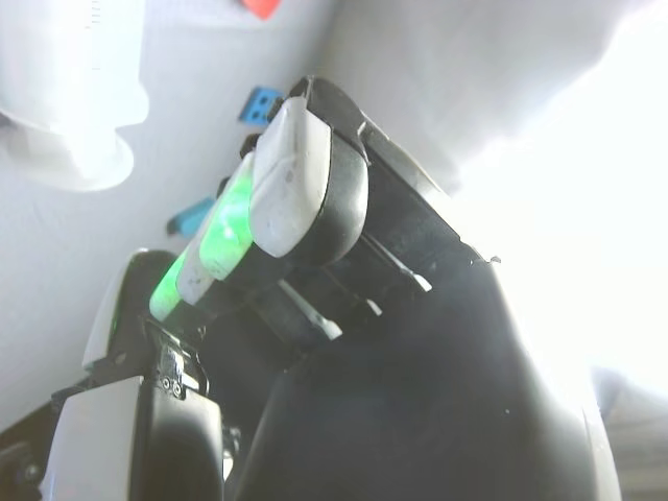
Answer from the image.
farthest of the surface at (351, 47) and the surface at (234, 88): surface at (351, 47)
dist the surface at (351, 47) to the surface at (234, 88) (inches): 6.7
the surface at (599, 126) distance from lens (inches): 15.9
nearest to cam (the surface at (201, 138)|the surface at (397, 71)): surface at (201, 138)
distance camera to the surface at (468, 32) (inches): 15.2
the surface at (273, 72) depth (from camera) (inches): 14.4
